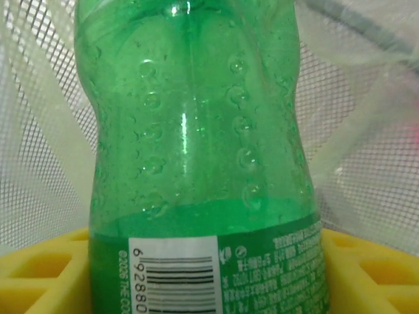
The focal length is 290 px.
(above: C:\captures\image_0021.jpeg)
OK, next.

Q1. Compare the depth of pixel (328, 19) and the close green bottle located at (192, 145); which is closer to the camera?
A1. the close green bottle located at (192, 145)

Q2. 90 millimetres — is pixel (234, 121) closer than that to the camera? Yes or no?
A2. yes

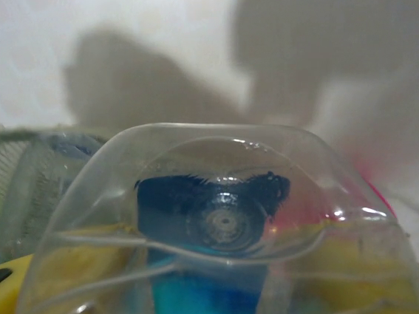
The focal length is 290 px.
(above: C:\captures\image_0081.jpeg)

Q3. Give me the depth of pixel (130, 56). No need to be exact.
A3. 288 millimetres

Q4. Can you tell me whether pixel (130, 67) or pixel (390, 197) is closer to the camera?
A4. pixel (130, 67)

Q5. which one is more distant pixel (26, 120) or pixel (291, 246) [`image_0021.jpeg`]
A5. pixel (26, 120)

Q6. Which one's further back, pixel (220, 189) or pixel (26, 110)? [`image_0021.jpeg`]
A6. pixel (26, 110)

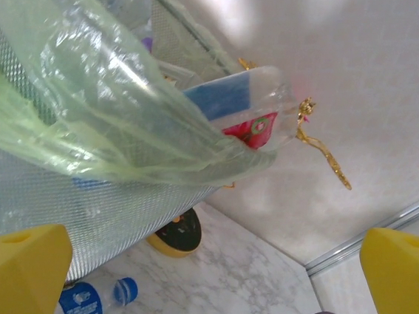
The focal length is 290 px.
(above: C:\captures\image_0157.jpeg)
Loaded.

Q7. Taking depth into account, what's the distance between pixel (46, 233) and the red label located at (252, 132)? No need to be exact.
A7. 140 millimetres

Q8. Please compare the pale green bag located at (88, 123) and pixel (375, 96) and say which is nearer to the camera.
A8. the pale green bag located at (88, 123)

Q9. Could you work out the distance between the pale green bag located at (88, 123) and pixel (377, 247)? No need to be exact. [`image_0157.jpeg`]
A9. 137 millimetres

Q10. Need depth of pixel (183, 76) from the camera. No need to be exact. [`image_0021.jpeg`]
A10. 68 millimetres

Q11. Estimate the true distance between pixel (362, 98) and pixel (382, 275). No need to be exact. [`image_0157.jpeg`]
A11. 577 millimetres

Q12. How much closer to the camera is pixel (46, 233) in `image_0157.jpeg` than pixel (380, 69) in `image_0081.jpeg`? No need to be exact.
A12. 201 millimetres

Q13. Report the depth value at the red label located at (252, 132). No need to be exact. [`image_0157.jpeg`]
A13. 195 millimetres

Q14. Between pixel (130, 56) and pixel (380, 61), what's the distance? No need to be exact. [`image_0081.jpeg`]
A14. 249 millimetres

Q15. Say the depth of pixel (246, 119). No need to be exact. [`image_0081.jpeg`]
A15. 332 millimetres

